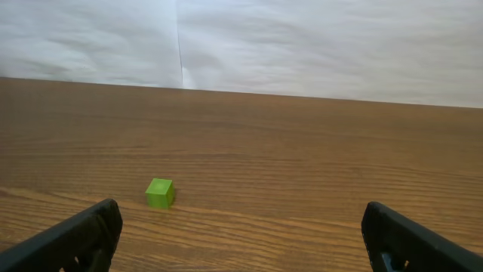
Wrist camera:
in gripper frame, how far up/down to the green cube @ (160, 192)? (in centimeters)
13.1cm down
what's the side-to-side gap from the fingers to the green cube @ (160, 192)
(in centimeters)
10.3cm left
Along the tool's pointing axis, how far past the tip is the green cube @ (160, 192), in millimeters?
about 164mm
